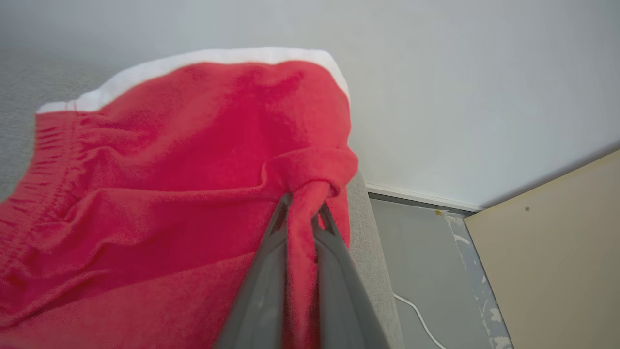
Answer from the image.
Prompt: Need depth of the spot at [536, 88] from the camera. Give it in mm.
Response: 413 mm

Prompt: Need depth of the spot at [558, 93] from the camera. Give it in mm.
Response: 424 mm

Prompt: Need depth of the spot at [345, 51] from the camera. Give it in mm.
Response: 340 mm

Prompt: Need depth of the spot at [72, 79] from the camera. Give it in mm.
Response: 210 mm

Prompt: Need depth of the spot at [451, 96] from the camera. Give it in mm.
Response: 415 mm

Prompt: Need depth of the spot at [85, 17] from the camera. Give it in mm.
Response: 276 mm

